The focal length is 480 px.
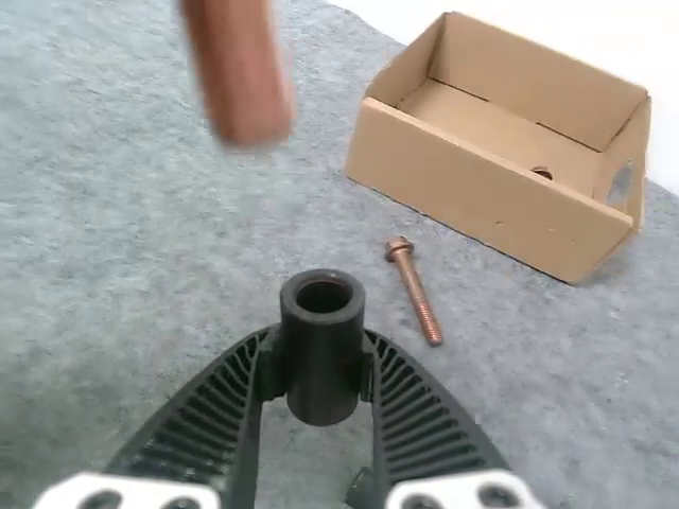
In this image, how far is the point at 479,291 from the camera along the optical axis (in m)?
0.320

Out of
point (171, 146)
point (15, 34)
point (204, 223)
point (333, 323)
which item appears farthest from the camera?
point (15, 34)

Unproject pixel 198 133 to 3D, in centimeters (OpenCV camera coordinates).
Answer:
(-11.4, -9.2, 36.1)

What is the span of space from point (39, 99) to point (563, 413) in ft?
1.350

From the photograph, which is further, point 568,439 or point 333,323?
point 568,439

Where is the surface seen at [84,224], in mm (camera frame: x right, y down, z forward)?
(-161, -18, 291)

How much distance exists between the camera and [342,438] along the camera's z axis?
0.799 feet

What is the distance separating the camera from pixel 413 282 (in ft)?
0.987

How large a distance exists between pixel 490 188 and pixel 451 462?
0.253 m

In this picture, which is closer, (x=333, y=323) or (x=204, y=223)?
(x=333, y=323)

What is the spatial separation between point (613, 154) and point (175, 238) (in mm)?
362

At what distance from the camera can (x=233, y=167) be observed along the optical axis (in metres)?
0.346

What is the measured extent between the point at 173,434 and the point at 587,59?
1.526 ft

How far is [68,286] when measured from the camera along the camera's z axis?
10.39 inches

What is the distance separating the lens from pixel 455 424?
0.304 feet

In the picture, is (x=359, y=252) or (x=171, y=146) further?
(x=171, y=146)

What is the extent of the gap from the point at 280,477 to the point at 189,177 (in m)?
0.205

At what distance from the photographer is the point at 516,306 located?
319 mm

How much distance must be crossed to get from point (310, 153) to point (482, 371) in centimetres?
20.4

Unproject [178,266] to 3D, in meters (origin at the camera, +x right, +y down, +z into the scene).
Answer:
(-0.102, 0.007, 0.286)

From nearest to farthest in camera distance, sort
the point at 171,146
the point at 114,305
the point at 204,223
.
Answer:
the point at 114,305
the point at 204,223
the point at 171,146

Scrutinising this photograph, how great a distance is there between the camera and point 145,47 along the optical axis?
0.414 m

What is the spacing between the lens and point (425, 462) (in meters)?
0.084
